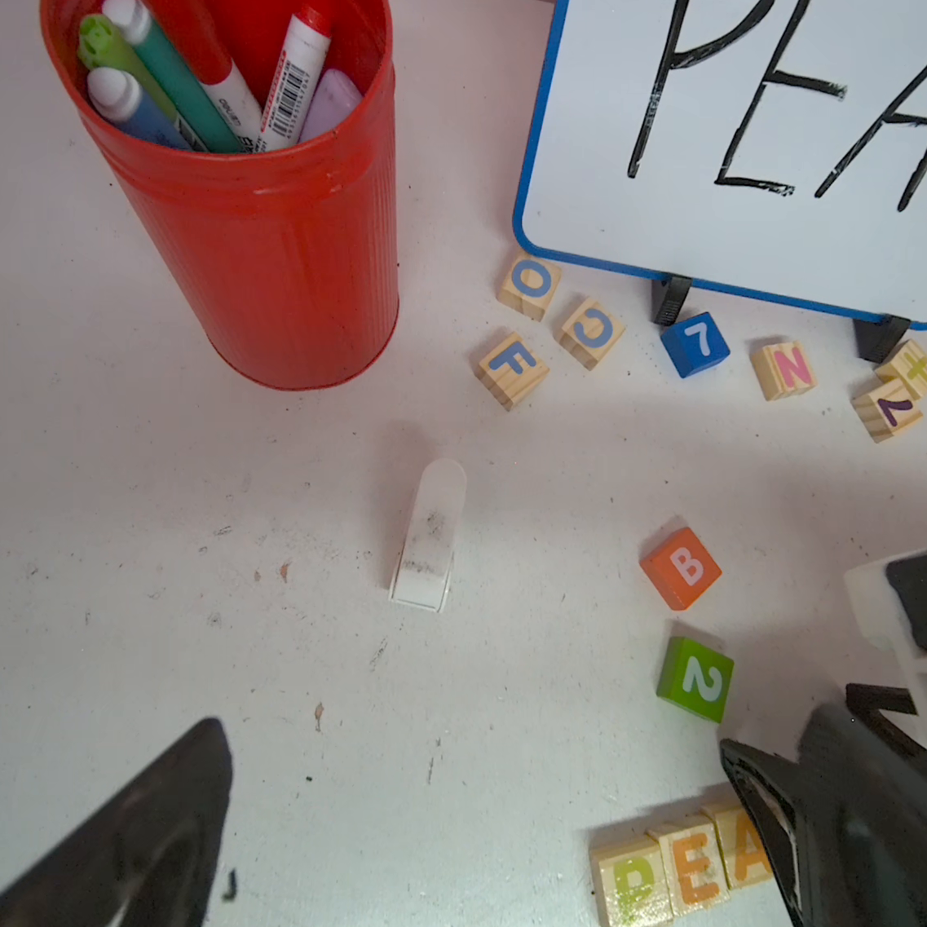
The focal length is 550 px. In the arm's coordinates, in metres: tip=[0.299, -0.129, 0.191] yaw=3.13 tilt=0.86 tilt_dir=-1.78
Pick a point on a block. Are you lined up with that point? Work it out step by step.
Block: pixel (678, 566)
Spot straight below the gripper: (409, 696)
Offset right in the image ≈ 0.137 m
Offset up in the image ≈ 0.059 m
Image right, in the arm's axes = (cos(yaw), sin(yaw)) = (cos(3.13), sin(3.13)) = (-1.000, 0.012)
Image up, in the arm's axes = (-sin(yaw), cos(yaw)) = (-0.012, -1.000)
Move = offset right × image right + offset up × image up = 0.137 × (-1.000, 0.012) + 0.059 × (-0.012, -1.000) = (-0.138, -0.057) m
New position = tip + move = (0.299, -0.129) + (-0.138, -0.057) = (0.161, -0.186) m
Distance to move = √((-0.138)² + (-0.057)²) = 0.149 m
Lined up (within 0.02 m)? 0.149 ≥ 0.02, so no
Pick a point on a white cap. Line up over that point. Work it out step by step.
White cap: pixel (124, 9)
Spot straight below the gripper: (409, 696)
Offset right in the image ≈ -0.114 m
Offset up in the image ≈ 0.202 m
Image right, in the arm's axes = (cos(yaw), sin(yaw)) = (cos(3.13), sin(3.13)) = (-1.000, 0.012)
Image up, in the arm's axes = (-sin(yaw), cos(yaw)) = (-0.012, -1.000)
Move = offset right × image right + offset up × image up = -0.114 × (-1.000, 0.012) + 0.202 × (-0.012, -1.000) = (0.112, -0.203) m
New position = tip + move = (0.299, -0.129) + (0.112, -0.203) = (0.411, -0.332) m
Distance to move = √(0.112² + (-0.203)²) = 0.232 m
Lined up before moving (within 0.02 m)? 0.232 ≥ 0.02, so no
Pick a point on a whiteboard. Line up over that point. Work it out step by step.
Whiteboard: pixel (885, 104)
Spot straight below the gripper: (409, 696)
Offset right in the image ≈ 0.217 m
Offset up in the image ≈ 0.263 m
Image right, in the arm's axes = (cos(yaw), sin(yaw)) = (cos(3.13), sin(3.13)) = (-1.000, 0.012)
Image up, in the arm's axes = (-sin(yaw), cos(yaw)) = (-0.012, -1.000)
Move = offset right × image right + offset up × image up = 0.217 × (-1.000, 0.012) + 0.263 × (-0.012, -1.000) = (-0.220, -0.260) m
New position = tip + move = (0.299, -0.129) + (-0.220, -0.260) = (0.079, -0.389) m
Distance to move = √((-0.220)² + (-0.260)²) = 0.341 m
Lined up before moving (within 0.02 m)? 0.341 ≥ 0.02, so no
